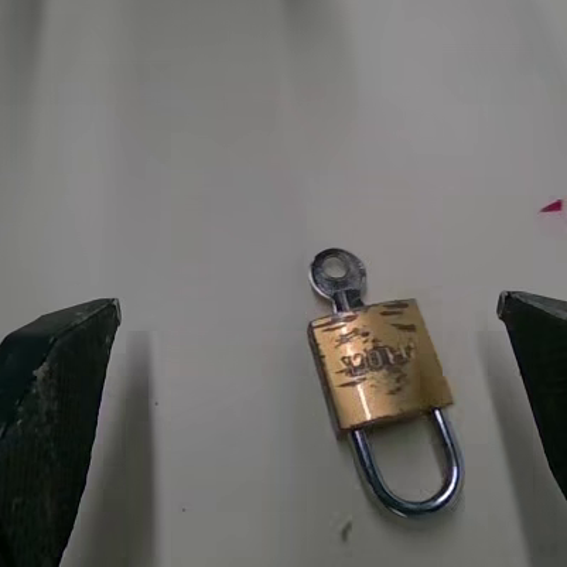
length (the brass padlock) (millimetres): 57
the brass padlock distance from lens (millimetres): 111
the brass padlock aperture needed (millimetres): 23
